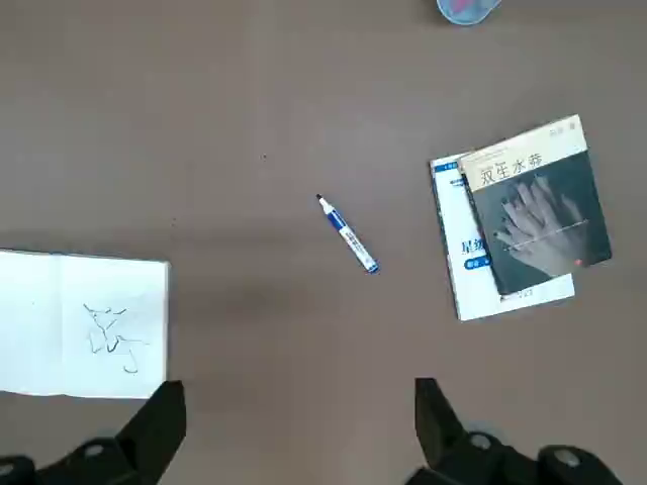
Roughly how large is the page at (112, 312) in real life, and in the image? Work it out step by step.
Actual size ~ 20.8 cm
Edges: (111, 397), (114, 259)
Size in pixels = sqrt((114 - 111)**2 + (397 - 259)**2) = 138 px
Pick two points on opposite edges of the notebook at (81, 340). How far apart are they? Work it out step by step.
Actual size ~ 20.9 cm
Edges: (79, 396), (85, 257)
Size in pixels = sqrt((85 - 79)**2 + (396 - 257)**2) = 139 px
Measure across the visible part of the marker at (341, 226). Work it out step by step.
Actual size ~ 13.8 cm
Edges: (317, 194), (375, 272)
Size in pixels = sqrt((375 - 317)**2 + (272 - 194)**2) = 97 px
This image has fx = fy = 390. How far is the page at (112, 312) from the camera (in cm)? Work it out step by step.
Distance = focal length * actual size / size in pixels = 390 * 20.8 / 138 = 58.8 cm
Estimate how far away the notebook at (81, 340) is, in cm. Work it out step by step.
Distance = focal length * actual size / size in pixels = 390 * 20.9 / 139 = 58.6 cm
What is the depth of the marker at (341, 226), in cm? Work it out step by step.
Distance = focal length * actual size / size in pixels = 390 * 13.8 / 97 = 55.5 cm
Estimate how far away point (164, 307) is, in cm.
56.2
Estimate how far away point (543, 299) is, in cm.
57.8
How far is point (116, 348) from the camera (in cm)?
56.3
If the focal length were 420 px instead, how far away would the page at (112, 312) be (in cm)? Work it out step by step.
Distance = focal length * actual size / size in pixels = 420 * 20.8 / 138 = 63.3 cm
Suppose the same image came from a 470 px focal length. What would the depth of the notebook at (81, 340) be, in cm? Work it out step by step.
Distance = focal length * actual size / size in pixels = 470 * 20.9 / 139 = 70.7 cm
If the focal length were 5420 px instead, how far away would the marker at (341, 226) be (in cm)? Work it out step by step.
Distance = focal length * actual size / size in pixels = 5420 * 13.8 / 97 = 771.1 cm
